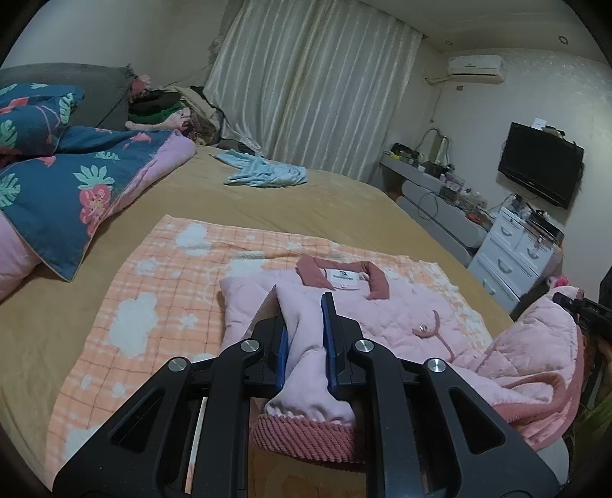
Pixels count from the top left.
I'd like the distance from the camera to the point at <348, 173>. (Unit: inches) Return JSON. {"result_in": 112.9}
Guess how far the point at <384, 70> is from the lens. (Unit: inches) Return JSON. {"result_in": 85.4}
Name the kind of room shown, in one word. Bedroom
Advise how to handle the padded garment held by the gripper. Grip the fabric gently and fold it slowly so that it doesn't snag or bunch up.
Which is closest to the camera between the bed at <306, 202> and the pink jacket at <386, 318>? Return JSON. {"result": "pink jacket"}
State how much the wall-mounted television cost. The photo can't show what the television cost, so I can't tell.
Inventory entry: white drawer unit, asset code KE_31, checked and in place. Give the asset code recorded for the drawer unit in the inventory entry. The asset code recorded for the drawer unit is KE_31.
